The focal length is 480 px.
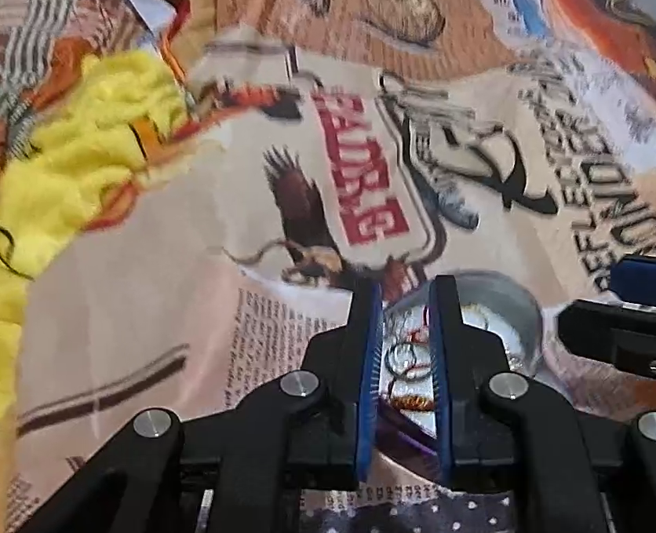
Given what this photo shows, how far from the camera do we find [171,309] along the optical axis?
220mm

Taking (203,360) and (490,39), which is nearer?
(203,360)

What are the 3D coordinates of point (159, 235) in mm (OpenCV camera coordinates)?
(-88, -13, 241)

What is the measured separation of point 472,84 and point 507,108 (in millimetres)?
107

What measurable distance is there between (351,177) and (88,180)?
0.645ft

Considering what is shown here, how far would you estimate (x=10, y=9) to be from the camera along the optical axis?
660 millimetres

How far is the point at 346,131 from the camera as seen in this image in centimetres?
30.0

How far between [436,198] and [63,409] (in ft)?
0.80

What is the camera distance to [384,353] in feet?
0.68

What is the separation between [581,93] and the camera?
394 mm

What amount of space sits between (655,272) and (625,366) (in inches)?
2.05

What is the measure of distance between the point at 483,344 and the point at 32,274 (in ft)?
1.02

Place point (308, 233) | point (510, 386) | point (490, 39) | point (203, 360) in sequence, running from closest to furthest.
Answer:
point (510, 386), point (203, 360), point (308, 233), point (490, 39)

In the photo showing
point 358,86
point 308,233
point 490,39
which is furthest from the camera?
point 490,39

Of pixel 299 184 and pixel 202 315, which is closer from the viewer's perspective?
pixel 202 315

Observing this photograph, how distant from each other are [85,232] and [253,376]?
0.431 feet

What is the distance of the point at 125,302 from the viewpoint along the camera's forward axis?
0.23 m

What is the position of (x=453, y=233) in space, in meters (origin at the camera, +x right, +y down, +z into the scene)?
(0.073, -0.019, 0.274)

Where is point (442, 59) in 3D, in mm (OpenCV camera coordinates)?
(132, -241, 515)

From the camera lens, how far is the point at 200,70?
40.5 centimetres

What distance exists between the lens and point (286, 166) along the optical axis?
270 mm

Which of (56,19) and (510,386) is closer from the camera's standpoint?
(510,386)

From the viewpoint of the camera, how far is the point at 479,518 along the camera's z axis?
0.582ft
